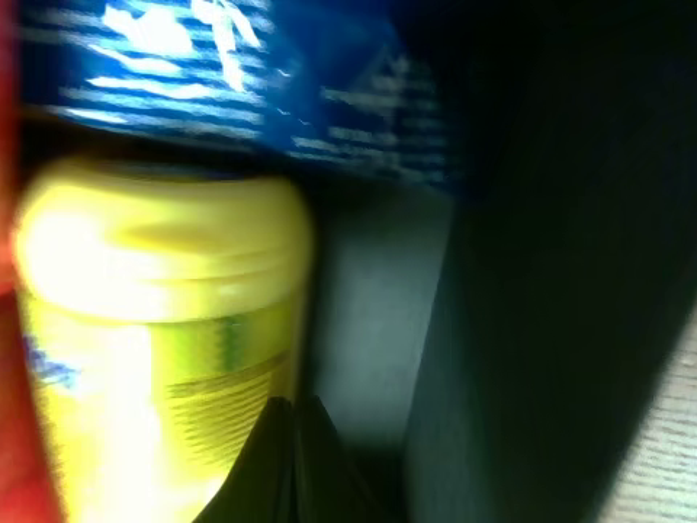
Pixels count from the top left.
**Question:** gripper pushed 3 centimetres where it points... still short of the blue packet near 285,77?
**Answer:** No.

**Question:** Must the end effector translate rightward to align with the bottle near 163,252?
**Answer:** No.

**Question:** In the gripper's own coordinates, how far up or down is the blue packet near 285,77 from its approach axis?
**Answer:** Up by 6.6 centimetres.

